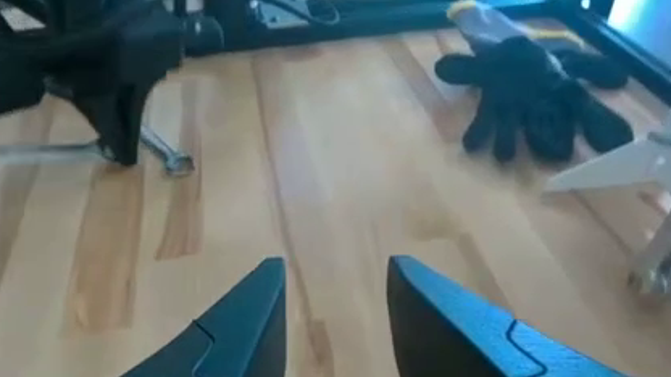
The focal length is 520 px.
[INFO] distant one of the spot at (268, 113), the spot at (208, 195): the spot at (268, 113)
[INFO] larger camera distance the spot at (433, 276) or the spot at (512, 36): the spot at (512, 36)
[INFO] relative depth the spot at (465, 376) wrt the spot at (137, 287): -9.9 inches
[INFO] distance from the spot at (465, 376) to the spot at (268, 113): 16.4 inches
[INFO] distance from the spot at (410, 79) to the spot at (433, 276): 17.1 inches
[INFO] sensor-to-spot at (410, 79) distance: 20.2 inches
